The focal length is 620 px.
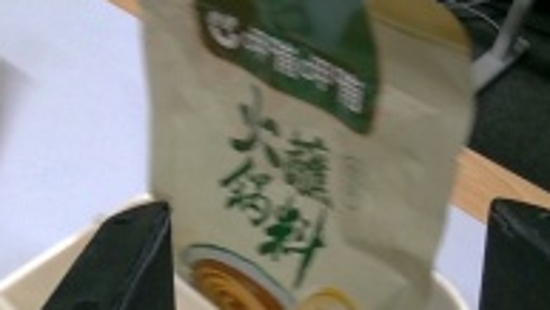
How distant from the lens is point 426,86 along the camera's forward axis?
0.14 metres

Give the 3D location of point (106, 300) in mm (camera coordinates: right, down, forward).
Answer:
(-19, 17, 71)

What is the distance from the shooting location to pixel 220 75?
20.6 cm

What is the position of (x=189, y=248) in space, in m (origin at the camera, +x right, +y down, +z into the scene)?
(-0.032, 0.036, 0.232)

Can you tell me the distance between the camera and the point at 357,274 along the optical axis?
0.19 meters

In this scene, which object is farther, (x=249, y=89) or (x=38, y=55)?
(x=38, y=55)

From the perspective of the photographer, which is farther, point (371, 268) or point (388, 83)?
point (371, 268)

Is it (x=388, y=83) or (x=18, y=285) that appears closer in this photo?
(x=388, y=83)

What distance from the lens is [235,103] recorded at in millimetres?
206

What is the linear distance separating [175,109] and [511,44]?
1575mm

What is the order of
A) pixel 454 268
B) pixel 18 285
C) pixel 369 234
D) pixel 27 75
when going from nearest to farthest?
pixel 369 234, pixel 18 285, pixel 454 268, pixel 27 75

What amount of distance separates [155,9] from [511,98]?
60.51 inches

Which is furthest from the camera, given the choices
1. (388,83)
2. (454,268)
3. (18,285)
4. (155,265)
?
(454,268)

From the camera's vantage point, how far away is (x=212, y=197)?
0.733 feet

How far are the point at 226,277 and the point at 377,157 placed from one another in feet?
0.27

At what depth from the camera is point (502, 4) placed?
1.91 metres

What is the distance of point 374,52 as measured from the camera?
0.15 m

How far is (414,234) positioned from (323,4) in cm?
6.5

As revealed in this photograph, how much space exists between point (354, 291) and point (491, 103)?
4.889ft

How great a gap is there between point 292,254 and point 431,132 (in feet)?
0.25

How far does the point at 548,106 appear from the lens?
1.60m

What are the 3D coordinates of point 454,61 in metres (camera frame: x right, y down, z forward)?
(0.038, -0.020, 0.134)

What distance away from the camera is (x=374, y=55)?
0.15 metres
